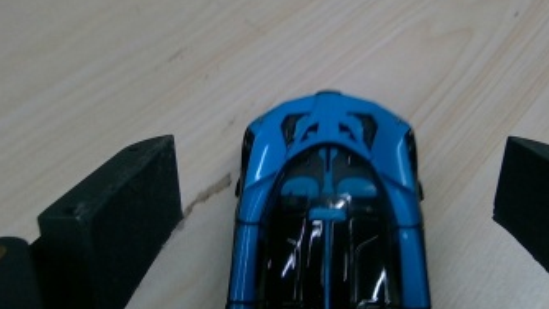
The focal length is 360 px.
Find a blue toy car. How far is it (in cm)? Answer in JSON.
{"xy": [327, 267], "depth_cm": 10.8}
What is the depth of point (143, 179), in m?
0.077
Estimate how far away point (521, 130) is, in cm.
16.0
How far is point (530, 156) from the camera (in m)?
0.084
